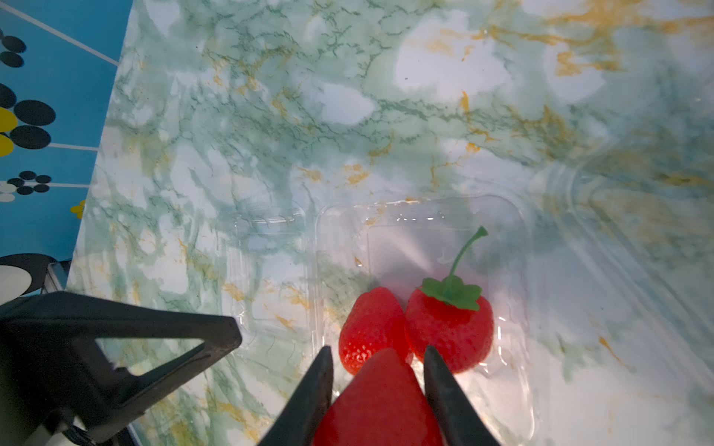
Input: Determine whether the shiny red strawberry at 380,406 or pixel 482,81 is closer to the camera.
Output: That's the shiny red strawberry at 380,406.
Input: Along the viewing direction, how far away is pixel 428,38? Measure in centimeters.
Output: Looks like 13.3 centimeters.
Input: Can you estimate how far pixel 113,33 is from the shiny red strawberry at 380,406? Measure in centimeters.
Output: Best guess: 42.8 centimeters.
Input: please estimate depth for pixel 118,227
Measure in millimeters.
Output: I'd say 281 millimeters.
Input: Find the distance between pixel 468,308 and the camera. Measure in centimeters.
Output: It's roughly 10.7 centimeters from the lens.
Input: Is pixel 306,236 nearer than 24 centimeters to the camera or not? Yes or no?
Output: Yes
